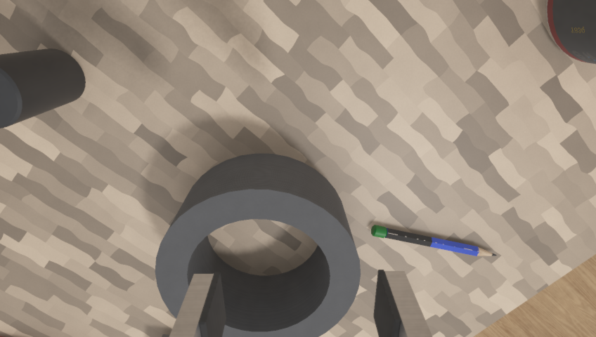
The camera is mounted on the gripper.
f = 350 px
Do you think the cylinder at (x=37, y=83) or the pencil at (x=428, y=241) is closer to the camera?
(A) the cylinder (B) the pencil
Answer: (A)
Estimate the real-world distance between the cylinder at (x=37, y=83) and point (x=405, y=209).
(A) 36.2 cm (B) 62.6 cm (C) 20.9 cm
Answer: (C)
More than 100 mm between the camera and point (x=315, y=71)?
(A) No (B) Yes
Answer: (B)
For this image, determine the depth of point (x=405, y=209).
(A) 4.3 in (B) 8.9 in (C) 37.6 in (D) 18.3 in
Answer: (B)
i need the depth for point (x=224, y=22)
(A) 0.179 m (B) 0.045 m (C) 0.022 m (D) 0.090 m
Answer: (A)
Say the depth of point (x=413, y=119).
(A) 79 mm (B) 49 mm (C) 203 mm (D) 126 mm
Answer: (C)
